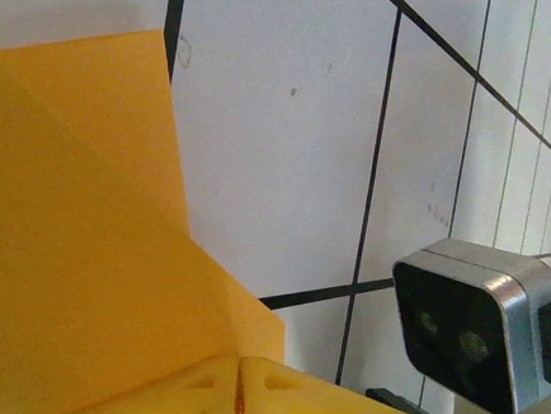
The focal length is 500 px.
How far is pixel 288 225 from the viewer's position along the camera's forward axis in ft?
0.46

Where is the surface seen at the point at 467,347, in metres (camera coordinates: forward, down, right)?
(0.149, 0.040, 0.055)

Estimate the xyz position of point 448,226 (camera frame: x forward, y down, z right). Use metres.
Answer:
(0.259, 0.010, 0.086)

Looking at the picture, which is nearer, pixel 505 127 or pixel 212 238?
pixel 212 238

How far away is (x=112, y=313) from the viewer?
7.0cm

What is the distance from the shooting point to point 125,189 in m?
0.07

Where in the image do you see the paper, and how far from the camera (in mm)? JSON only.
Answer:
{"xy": [18, 245], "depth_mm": 59}

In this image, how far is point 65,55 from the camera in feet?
0.25

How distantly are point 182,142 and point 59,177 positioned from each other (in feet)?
0.14

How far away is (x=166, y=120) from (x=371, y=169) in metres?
0.10

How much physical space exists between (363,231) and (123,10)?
11.8cm

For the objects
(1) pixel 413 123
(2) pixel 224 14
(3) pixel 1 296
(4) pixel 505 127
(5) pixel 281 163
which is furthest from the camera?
(4) pixel 505 127

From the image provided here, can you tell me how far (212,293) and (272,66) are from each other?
0.205 feet

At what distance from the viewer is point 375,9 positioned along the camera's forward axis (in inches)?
6.34

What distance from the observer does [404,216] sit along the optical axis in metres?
0.21

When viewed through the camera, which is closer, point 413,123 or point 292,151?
point 292,151

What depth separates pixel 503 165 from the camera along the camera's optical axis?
0.33 m

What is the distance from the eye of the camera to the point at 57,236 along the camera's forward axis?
63mm
